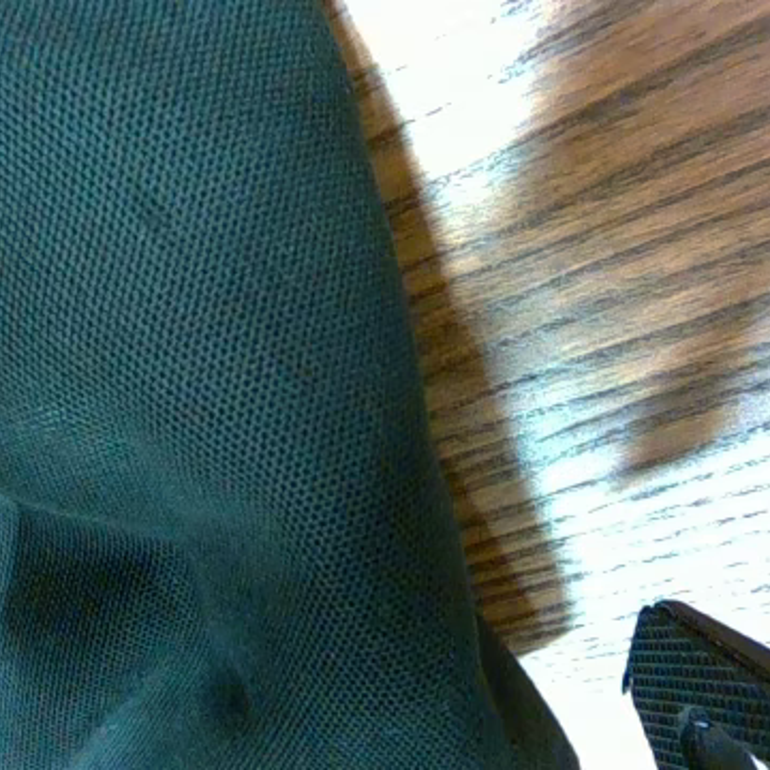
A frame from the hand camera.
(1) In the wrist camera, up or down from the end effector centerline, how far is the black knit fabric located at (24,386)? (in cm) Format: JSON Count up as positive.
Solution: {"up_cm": 3}
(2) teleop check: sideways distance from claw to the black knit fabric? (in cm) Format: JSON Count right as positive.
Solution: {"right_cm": -4}
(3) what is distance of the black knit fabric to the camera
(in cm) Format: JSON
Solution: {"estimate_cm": 10}
